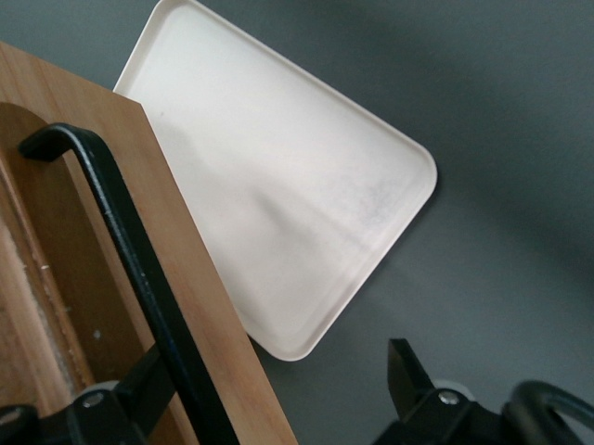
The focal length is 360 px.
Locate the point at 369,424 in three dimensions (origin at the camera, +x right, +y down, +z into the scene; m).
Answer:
(0.072, 0.213, 0.375)

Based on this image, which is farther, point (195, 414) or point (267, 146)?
point (267, 146)

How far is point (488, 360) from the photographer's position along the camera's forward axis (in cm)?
33.7

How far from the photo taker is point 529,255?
0.32 meters

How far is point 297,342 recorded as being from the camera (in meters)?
0.39

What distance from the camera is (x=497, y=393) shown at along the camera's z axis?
1.102ft

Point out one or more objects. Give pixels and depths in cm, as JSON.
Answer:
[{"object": "handle", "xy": [130, 250], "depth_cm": 12.2}]

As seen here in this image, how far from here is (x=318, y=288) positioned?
1.254 feet

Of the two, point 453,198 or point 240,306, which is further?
point 240,306

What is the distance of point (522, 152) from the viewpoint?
1.044ft

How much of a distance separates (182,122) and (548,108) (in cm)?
37.5

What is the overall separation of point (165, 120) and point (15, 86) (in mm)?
278

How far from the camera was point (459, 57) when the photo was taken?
1.079ft

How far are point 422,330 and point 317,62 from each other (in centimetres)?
29.3

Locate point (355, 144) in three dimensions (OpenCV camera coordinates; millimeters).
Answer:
(54, -80, 362)

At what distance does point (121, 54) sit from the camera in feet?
1.46

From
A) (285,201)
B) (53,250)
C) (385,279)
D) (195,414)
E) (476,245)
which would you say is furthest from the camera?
(285,201)

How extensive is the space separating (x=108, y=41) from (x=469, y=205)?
46.9cm
